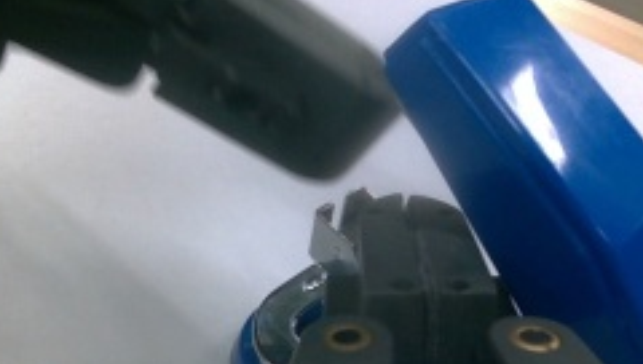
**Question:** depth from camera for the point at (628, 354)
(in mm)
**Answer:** 68 mm

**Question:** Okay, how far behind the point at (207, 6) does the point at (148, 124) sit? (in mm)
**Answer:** 104 mm

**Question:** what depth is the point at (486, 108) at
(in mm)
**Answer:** 71 mm

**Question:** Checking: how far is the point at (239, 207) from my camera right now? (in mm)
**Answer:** 181 mm

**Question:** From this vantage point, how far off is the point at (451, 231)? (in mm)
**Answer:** 86 mm

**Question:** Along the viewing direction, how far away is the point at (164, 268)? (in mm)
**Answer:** 161 mm

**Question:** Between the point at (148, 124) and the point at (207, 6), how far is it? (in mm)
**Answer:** 112 mm

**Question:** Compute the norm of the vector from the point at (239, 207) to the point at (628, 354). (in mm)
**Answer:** 129 mm

